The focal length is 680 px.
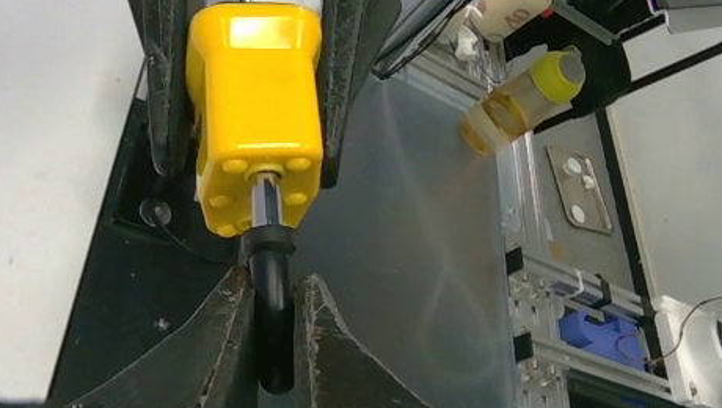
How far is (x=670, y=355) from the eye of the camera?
3.130 feet

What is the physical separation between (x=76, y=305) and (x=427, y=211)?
17.75 inches

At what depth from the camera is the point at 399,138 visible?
2.910ft

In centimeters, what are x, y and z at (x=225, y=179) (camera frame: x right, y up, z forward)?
(-2.7, 0.5, 13.2)

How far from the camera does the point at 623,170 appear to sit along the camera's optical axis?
112.49 inches

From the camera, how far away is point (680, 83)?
273.8 centimetres

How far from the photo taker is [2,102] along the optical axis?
0.582 meters

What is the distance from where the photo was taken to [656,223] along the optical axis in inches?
104.79

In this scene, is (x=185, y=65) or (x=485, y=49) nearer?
(x=185, y=65)

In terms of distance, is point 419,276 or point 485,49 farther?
point 485,49

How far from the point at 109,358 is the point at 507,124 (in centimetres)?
61.7

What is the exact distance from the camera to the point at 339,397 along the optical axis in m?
0.080

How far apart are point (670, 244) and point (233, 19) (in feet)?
8.902

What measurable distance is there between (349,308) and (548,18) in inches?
39.12

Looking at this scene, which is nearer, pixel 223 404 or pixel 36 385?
pixel 223 404

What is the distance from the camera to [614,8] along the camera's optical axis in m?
1.445

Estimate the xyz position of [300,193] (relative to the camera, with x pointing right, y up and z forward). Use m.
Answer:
(-0.013, 0.002, 0.140)

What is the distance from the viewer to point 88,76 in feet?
2.127

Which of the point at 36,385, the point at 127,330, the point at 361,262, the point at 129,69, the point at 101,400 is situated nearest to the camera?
the point at 101,400

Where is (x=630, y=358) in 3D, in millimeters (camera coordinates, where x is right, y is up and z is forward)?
(359, -208, 941)

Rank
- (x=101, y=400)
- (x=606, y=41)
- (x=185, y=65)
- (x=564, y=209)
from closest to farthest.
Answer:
(x=101, y=400) → (x=185, y=65) → (x=606, y=41) → (x=564, y=209)

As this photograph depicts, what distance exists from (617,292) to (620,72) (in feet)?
3.083

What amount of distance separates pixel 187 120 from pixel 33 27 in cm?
57.7
